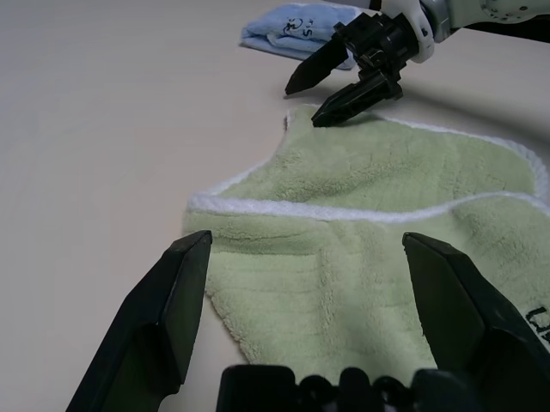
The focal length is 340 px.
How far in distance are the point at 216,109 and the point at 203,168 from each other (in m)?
0.08

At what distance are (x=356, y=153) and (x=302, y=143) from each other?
4.0 centimetres

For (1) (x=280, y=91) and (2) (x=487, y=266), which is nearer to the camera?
(2) (x=487, y=266)

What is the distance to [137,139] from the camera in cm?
25.0

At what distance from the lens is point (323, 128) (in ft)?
0.93

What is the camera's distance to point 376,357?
148mm

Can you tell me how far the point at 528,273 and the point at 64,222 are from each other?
0.25m

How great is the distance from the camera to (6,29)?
1.298 feet

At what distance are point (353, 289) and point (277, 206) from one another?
6.3 centimetres

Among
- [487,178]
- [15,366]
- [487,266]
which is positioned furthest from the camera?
[487,178]

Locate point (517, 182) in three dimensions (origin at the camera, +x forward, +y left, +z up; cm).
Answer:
(24.9, -18.1, 2.2)

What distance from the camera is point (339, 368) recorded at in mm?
144

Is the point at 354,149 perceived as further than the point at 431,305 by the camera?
Yes

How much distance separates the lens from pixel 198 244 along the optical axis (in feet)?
0.34

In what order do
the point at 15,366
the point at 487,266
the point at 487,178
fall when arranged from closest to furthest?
the point at 15,366, the point at 487,266, the point at 487,178

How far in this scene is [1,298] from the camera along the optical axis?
0.15 m

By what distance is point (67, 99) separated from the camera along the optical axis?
28.7cm

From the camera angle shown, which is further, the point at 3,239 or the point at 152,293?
the point at 3,239

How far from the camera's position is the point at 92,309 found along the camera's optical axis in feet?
0.50

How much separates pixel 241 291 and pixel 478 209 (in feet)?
0.52

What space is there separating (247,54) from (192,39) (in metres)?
0.08

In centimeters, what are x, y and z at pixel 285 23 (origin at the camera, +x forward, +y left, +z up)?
(42.1, -1.4, 23.6)

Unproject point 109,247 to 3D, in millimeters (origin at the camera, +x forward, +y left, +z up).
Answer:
(179, 88, -19)
